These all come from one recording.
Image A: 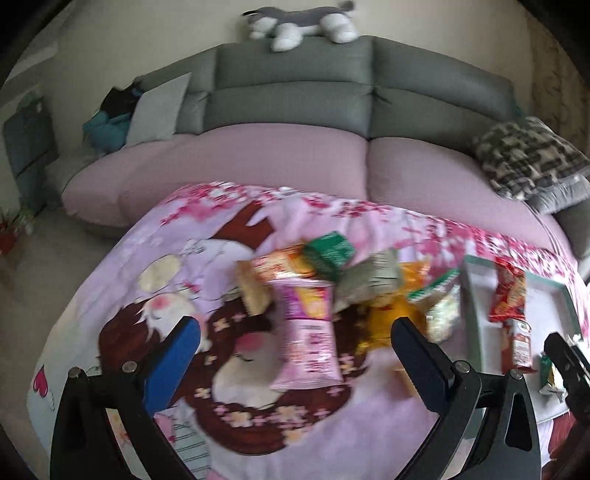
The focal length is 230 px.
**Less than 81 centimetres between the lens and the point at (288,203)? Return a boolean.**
true

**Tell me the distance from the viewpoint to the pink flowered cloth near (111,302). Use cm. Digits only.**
22.4

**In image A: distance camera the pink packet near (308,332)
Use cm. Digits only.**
17.9

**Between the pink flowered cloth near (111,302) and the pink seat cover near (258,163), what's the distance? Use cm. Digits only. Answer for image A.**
45.0

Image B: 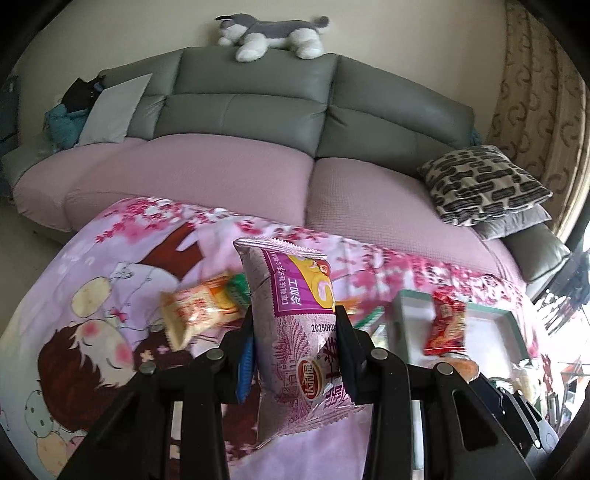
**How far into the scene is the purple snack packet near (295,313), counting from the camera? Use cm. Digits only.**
9.3

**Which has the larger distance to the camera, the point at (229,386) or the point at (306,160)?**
point at (306,160)

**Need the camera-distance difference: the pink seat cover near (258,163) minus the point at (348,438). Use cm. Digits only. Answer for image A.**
39.0

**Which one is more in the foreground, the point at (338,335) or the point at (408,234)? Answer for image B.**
point at (338,335)

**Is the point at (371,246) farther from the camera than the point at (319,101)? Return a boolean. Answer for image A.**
false

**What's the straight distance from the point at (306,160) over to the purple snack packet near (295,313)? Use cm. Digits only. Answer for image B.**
80.5

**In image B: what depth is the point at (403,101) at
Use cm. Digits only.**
75.7

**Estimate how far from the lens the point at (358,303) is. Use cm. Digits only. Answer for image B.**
28.6

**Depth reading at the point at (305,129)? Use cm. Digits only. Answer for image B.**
82.0

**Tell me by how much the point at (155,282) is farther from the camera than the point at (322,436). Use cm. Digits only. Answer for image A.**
10.3

